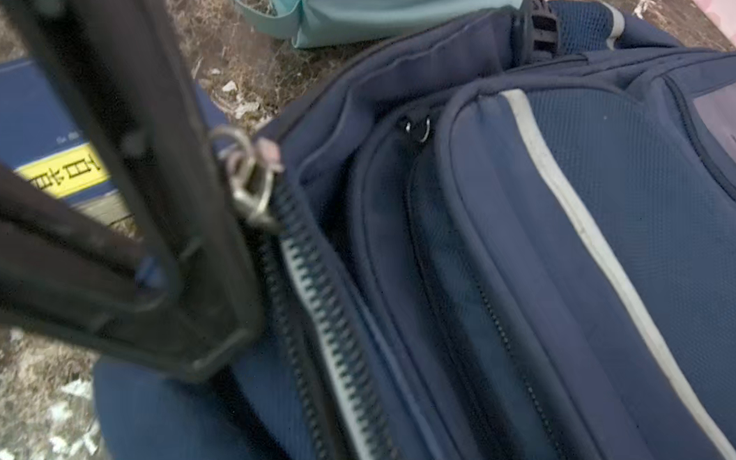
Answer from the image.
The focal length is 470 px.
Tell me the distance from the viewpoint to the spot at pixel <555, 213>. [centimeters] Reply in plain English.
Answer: The spot at pixel <555, 213> is at a depth of 15.1 centimeters.
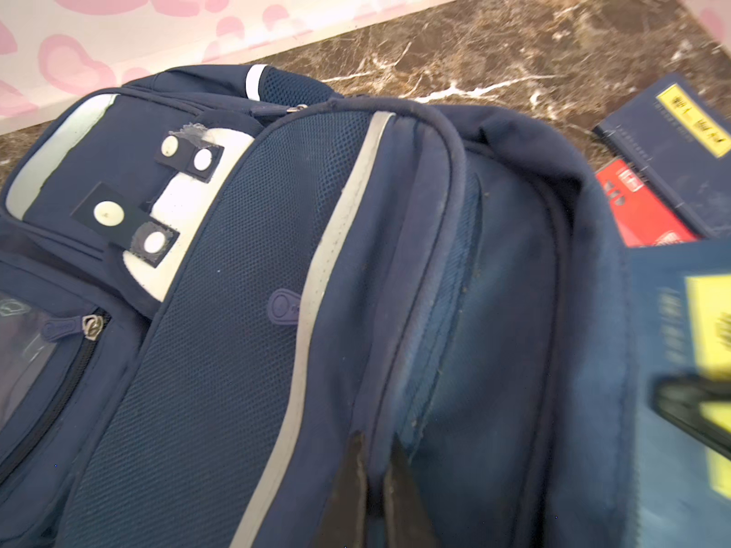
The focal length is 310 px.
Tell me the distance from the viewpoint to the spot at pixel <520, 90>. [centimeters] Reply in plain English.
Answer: The spot at pixel <520, 90> is at a depth of 36.1 centimeters.
